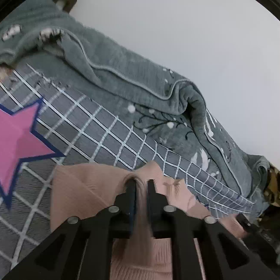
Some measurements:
the grey checked bedspread at (100, 129)/the rumpled grey-green blanket at (121, 71) farther from lens: rumpled grey-green blanket
farther from camera (pixel (71, 156) vs pixel (137, 109)): pixel (137, 109)
depth of pixel (77, 100) (inches): 9.3
distance from the grey checked bedspread at (100, 129) to the rumpled grey-green blanket at (121, 71) (inches): 6.4
depth reading for pixel (236, 74) (inches): 21.7
viewer distance to pixel (112, 94) (inches): 11.7
